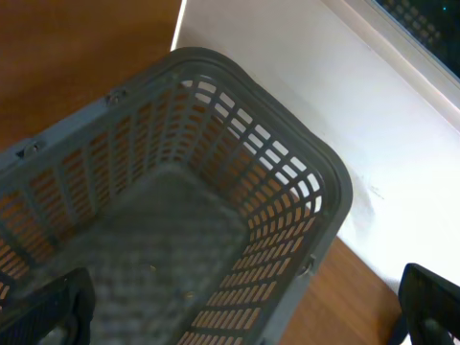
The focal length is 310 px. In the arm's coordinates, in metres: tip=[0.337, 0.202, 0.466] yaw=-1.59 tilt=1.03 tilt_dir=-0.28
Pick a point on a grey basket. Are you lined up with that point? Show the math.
Grey basket: pixel (192, 116)
Spot straight below the gripper: (124, 335)
Offset right in the picture ≈ 0.032 m
Offset up in the picture ≈ 0.315 m
Picture right, in the arm's axes = (cos(yaw), sin(yaw)) = (cos(-1.59), sin(-1.59)) = (-0.019, -1.000)
Picture up, in the arm's axes = (-sin(yaw), cos(yaw)) = (1.000, -0.019)
Move = offset right * picture right + offset up * picture up = 0.032 * (-0.019, -1.000) + 0.315 * (1.000, -0.019) = (0.314, -0.038) m
Target = tip + move = (0.337, 0.202) + (0.314, -0.038) = (0.651, 0.164) m
Distance to move = sqrt(0.314^2 + (-0.038)^2) = 0.316 m
Lined up (within 0.02 m)? 0.316 >= 0.02, so no
